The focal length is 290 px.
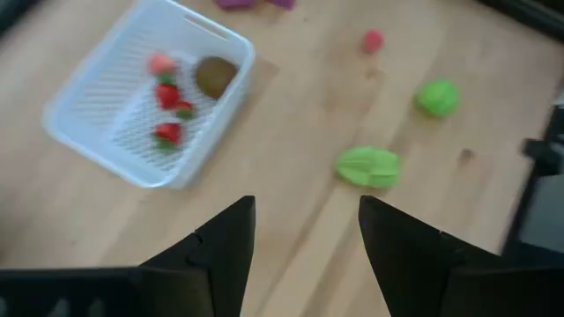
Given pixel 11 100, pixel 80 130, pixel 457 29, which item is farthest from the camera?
pixel 457 29

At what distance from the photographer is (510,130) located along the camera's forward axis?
0.412 metres

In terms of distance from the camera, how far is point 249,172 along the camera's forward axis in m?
0.370

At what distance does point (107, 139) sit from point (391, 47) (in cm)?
42.5

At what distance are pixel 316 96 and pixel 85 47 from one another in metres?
0.340

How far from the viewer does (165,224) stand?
34.7cm

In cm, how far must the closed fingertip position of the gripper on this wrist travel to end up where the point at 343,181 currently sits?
27.2

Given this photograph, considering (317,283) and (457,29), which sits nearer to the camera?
(317,283)

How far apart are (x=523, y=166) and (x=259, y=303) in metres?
0.404

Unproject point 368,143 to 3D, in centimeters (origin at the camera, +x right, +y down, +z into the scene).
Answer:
(11.6, -2.4, 39.1)

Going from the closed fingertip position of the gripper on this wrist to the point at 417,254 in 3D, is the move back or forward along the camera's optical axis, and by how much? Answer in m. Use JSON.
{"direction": "back", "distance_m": 0.042}

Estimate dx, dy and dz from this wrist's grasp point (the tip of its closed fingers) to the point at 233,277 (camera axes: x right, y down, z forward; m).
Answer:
(-0.024, 0.012, -0.034)

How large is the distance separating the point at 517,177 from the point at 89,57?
0.625m

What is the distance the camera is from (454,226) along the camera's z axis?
36.8 cm

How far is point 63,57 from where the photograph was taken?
0.399 meters

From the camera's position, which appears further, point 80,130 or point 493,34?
point 493,34

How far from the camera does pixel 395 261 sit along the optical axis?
79 mm

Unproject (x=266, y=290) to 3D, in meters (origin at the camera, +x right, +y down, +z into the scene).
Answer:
(-0.021, 0.151, 0.334)

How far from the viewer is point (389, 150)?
1.281ft

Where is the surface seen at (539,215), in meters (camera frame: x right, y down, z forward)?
(0.343, 0.073, 0.379)

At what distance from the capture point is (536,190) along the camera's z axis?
38.9 centimetres

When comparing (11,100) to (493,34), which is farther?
(493,34)

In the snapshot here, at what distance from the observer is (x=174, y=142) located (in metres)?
0.351

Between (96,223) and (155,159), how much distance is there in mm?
102

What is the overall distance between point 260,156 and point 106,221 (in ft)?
0.669

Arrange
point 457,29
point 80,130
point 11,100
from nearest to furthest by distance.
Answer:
point 80,130 < point 11,100 < point 457,29

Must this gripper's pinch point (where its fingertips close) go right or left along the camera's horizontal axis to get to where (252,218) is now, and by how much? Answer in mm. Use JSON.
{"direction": "left", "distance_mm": 21}
